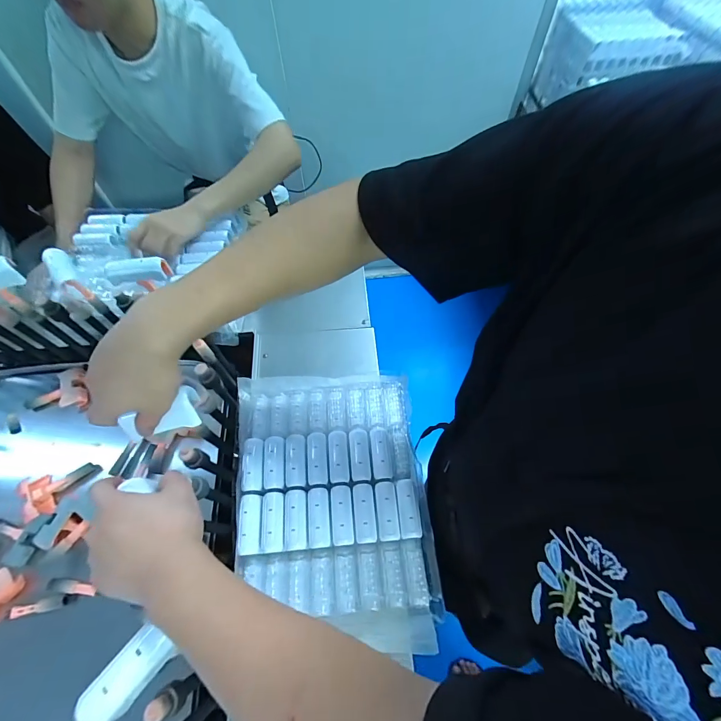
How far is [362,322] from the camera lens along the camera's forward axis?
739mm

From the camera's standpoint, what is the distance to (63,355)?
675 mm

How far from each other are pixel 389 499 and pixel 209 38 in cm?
94.6

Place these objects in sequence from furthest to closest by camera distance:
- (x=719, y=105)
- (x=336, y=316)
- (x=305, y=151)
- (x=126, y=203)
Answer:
1. (x=126, y=203)
2. (x=305, y=151)
3. (x=336, y=316)
4. (x=719, y=105)

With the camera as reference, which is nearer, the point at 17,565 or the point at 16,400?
the point at 17,565

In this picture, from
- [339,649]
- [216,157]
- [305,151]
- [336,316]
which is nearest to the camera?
[339,649]

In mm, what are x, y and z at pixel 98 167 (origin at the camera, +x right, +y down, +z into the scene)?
(-936, -688, 1255)

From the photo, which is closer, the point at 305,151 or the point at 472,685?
the point at 472,685

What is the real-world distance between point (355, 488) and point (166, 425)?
26.9cm

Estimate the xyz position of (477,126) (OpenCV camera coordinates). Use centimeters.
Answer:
(63.9, -128.2, 192.6)

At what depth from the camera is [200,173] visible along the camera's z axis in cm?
104.4

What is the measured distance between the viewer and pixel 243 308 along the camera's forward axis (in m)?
0.31

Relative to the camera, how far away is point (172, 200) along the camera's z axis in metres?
1.34

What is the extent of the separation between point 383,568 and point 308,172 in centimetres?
129.7

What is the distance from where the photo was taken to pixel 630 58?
1.00 meters

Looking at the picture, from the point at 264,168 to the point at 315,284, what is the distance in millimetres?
577

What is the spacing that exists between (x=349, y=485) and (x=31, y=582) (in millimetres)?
504

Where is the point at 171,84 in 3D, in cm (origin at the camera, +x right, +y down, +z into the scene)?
(-40.7, -59.6, 75.8)

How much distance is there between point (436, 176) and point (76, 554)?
69.7 centimetres

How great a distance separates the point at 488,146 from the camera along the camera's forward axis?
260 millimetres

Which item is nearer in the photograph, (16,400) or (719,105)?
(719,105)

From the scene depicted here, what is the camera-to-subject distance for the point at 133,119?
2.864 feet

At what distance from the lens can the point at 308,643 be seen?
235mm
